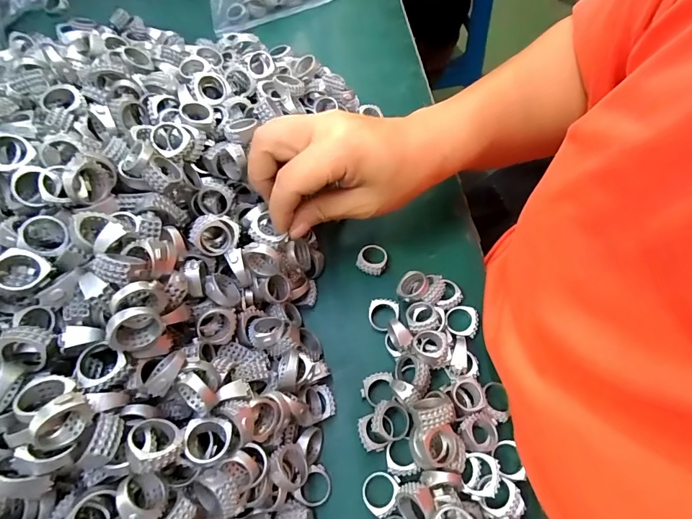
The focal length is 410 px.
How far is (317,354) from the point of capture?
0.29 metres

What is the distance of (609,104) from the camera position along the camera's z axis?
0.19 metres

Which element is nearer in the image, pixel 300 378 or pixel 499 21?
pixel 300 378

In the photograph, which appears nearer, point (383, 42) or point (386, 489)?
point (386, 489)

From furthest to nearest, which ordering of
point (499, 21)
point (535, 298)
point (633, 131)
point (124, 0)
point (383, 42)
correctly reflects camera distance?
point (499, 21) > point (124, 0) > point (383, 42) > point (535, 298) > point (633, 131)

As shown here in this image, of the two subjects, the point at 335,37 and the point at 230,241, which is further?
the point at 335,37

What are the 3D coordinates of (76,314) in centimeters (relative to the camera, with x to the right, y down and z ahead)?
(-13.5, 2.8, 21.3)

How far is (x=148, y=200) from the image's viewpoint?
0.25m

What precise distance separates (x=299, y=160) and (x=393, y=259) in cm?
12.3

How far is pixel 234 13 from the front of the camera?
1.507ft

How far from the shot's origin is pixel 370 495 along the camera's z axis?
25.6 centimetres

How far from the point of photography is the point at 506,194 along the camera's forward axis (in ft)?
1.32

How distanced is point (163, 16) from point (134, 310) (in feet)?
1.38

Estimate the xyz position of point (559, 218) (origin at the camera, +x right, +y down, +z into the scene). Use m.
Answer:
(0.111, -0.021, 0.204)

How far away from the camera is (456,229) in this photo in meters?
0.33

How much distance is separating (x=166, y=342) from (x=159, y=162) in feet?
0.38

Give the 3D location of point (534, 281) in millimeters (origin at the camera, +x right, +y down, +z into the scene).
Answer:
(106, 12, 220)

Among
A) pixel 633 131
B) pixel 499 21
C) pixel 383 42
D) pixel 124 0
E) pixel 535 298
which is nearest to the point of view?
pixel 633 131

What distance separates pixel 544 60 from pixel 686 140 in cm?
16.9

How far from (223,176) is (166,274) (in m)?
0.10

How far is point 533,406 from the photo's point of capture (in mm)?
218

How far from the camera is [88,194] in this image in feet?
0.81

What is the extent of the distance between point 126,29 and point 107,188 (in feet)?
1.00
